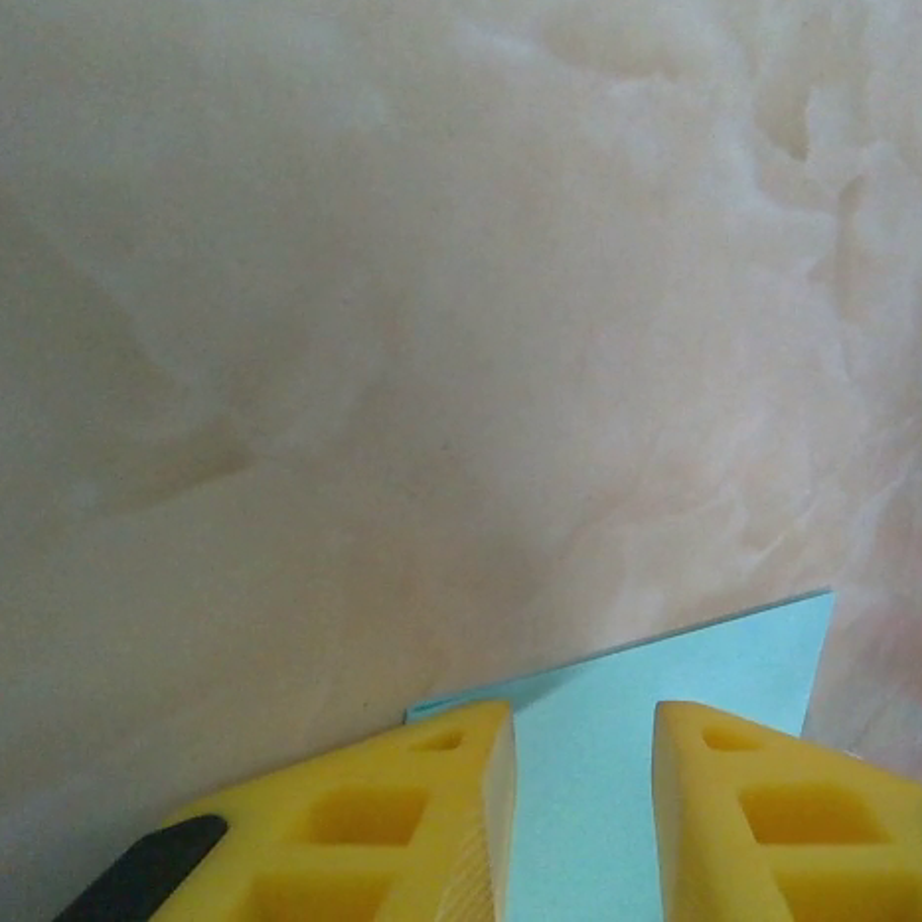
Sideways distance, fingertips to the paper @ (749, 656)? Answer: 2.9 cm to the right
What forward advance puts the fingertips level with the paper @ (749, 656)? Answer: 3.8 cm
